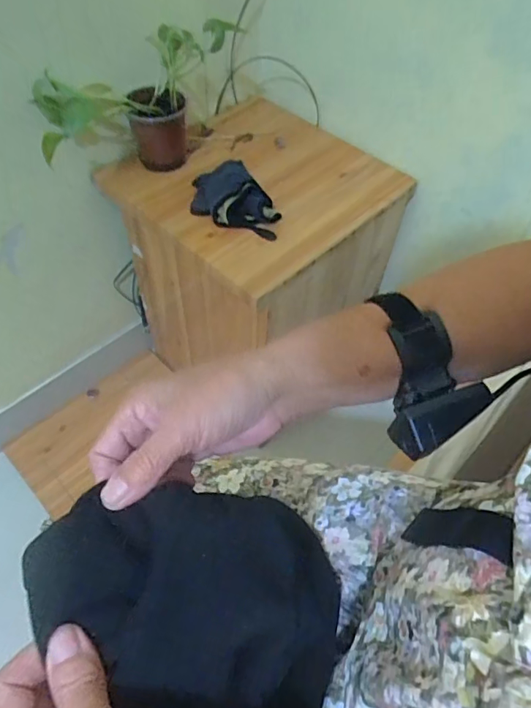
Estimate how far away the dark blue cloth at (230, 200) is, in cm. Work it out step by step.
Edges: (194, 189), (281, 213)
Real span ~ 14.6 cm
Span in the image = sqrt((281 - 194)**2 + (213 - 189)**2) = 90 px
Focal length ~ 490 px
Distance from the camera = focal length * real span / span in the image = 490 * 14.6 / 90 = 79.5 cm
